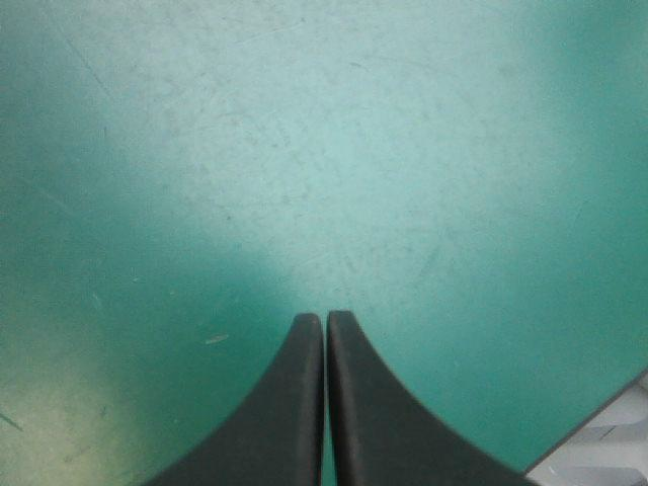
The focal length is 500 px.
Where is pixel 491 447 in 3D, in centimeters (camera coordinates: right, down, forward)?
(7.7, 10.3, 22.6)

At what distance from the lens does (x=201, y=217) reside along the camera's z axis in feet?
0.694

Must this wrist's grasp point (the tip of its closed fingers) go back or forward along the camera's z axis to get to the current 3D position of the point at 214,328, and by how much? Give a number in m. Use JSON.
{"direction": "forward", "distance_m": 0.089}

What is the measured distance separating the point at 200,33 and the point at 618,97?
0.201 metres

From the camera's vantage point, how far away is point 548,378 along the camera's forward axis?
233mm

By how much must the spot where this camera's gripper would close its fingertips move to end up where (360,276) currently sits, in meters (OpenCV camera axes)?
(0.017, -0.005, 0.102)

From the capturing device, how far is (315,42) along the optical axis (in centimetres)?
22.5

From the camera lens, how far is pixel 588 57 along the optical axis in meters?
0.248

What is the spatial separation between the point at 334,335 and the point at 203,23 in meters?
0.166

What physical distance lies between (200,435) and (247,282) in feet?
0.210

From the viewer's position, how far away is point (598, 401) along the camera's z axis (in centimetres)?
23.7

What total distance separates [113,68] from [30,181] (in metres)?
0.057

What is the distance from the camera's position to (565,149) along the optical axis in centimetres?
24.3

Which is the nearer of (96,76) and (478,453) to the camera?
(478,453)

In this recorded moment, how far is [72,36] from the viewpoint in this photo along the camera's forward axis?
0.206 m

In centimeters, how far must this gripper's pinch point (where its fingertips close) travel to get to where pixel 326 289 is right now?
9.9

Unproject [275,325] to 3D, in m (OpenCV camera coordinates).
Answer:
(-0.019, 0.046, 0.214)

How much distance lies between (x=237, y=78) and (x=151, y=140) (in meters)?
0.045

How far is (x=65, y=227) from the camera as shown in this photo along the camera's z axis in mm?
202

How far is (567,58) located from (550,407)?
166 millimetres

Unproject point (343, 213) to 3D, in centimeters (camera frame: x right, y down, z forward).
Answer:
(1.1, -0.2, 22.2)

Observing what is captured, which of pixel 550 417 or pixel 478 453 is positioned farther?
pixel 550 417

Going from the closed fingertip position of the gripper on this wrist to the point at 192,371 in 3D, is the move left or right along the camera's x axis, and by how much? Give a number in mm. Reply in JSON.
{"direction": "left", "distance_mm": 54}

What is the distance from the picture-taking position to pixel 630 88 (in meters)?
0.251
